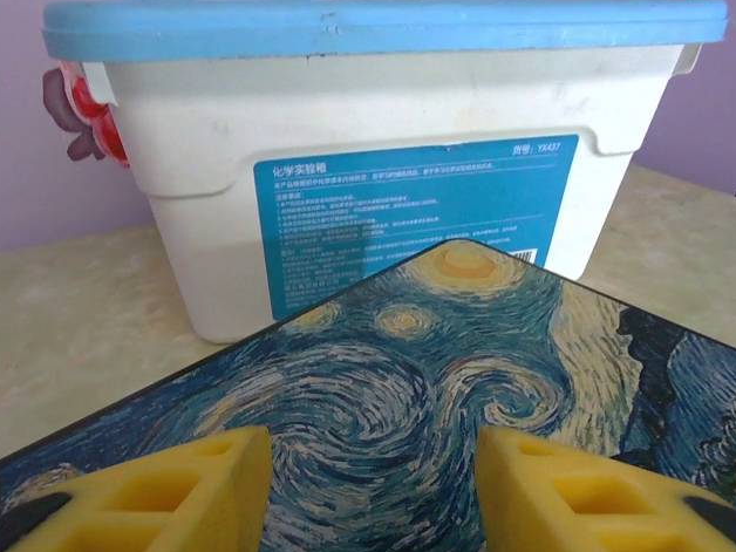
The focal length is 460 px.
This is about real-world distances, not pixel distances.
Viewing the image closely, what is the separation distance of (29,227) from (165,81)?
12.13 inches

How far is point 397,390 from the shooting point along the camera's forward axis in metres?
0.14

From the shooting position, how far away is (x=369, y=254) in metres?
0.27

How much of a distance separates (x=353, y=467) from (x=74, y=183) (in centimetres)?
40.2

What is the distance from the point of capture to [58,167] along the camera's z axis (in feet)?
1.27

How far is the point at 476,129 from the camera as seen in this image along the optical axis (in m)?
0.24

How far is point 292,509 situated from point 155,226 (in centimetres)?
37.7

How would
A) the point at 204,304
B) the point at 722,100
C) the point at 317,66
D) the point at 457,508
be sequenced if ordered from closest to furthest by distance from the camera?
1. the point at 457,508
2. the point at 317,66
3. the point at 204,304
4. the point at 722,100

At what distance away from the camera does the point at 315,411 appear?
0.13 m

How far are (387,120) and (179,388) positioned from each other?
15.2 centimetres

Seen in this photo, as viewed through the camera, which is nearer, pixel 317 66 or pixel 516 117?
pixel 317 66

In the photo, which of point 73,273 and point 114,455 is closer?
point 114,455

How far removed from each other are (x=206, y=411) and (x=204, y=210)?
121mm

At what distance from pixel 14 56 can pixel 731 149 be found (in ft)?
2.37

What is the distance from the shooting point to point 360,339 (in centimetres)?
15.9

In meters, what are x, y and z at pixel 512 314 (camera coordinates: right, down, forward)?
(0.053, 0.014, 0.168)

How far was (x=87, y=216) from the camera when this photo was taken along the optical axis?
0.42 m

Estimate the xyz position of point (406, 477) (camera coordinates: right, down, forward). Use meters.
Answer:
(0.009, 0.050, 0.113)

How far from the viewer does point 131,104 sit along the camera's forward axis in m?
0.19

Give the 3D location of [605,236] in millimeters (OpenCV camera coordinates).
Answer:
(211, -35, 408)

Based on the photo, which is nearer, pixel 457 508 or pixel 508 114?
pixel 457 508

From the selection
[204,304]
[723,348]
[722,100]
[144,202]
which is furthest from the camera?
[722,100]

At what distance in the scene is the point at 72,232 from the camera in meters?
0.42
